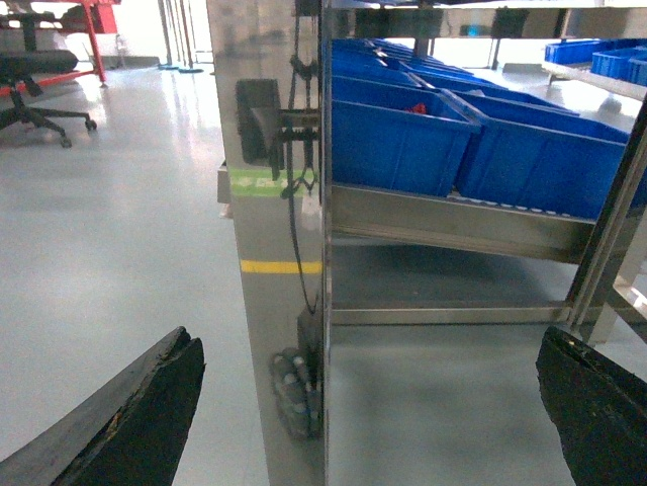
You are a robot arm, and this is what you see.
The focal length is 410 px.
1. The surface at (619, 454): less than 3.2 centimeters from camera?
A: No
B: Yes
A
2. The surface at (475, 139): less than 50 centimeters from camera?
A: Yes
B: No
B
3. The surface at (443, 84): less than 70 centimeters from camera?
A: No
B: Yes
A
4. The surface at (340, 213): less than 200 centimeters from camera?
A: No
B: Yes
B
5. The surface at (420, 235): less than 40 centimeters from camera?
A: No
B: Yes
A
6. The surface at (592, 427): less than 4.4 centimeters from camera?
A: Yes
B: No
B
